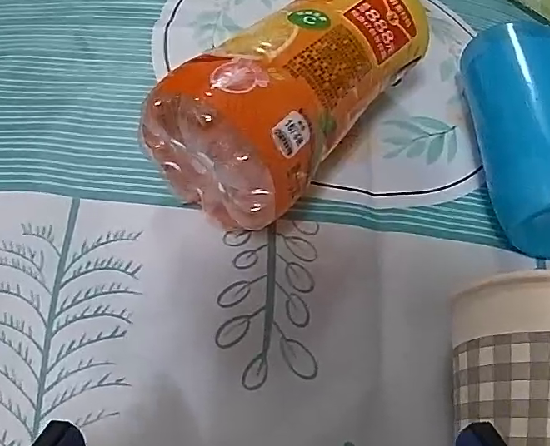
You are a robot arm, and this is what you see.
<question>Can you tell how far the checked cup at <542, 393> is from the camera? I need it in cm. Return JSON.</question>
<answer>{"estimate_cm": 12.5}</answer>
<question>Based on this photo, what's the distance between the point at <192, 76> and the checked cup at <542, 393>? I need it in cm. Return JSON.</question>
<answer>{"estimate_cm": 14.3}</answer>
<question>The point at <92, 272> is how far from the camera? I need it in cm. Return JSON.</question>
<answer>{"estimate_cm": 18.3}</answer>
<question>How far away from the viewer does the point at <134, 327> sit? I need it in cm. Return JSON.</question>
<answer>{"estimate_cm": 17.5}</answer>
